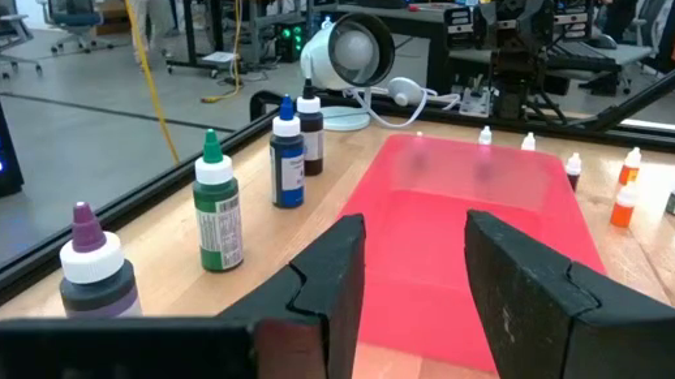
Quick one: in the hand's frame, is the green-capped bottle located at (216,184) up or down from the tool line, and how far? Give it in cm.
7.8cm down
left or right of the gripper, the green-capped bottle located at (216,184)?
left
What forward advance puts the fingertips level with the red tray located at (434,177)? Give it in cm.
33.7cm
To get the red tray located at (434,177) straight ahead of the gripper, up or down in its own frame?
down
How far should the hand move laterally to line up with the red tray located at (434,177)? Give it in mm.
58mm right
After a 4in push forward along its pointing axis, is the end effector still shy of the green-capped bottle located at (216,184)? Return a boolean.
true
